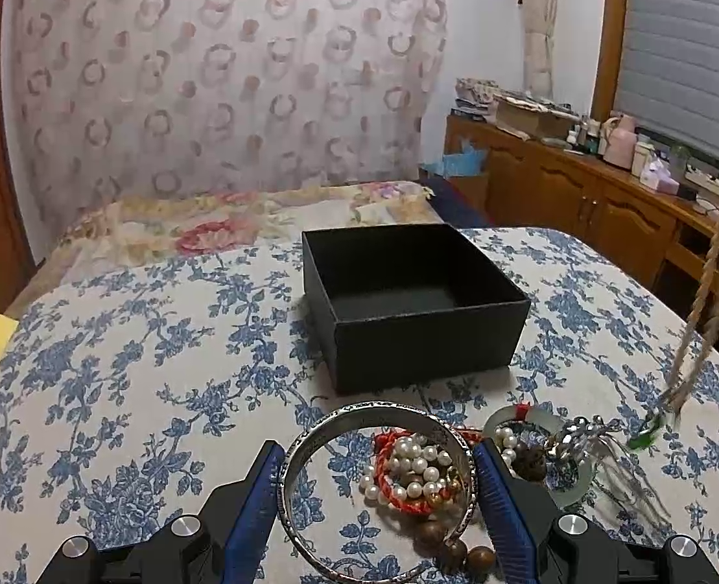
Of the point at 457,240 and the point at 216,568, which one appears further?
the point at 457,240

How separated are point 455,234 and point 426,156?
7.098 ft

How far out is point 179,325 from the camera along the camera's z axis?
0.977ft

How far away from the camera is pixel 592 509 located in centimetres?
16.9

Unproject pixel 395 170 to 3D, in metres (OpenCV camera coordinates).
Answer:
(0.205, -0.718, 2.273)

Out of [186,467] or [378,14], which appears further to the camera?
[378,14]

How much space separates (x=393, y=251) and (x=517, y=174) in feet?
5.512

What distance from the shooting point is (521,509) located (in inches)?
2.97

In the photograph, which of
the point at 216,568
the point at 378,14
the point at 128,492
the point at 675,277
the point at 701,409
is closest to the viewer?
the point at 216,568

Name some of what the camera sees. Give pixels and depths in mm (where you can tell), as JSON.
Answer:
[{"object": "red cord bracelet", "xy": [387, 493]}, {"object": "pale jade ring", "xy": [575, 492]}, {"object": "cluttered wooden sideboard", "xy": [607, 192], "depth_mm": 1289}, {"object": "silver bangle", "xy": [316, 544]}, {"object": "empty black box", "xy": [425, 350], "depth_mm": 235}, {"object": "silver ornament", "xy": [581, 433], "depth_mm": 199}]

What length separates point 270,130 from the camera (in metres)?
1.955

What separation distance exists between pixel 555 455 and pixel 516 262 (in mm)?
265

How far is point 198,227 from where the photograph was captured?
1.193m

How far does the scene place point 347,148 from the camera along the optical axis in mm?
2134

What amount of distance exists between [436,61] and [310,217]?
144.4 centimetres

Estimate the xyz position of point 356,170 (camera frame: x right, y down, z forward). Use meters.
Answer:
(-0.023, -0.696, 2.216)

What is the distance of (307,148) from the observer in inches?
81.67

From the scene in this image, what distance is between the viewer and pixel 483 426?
222 millimetres
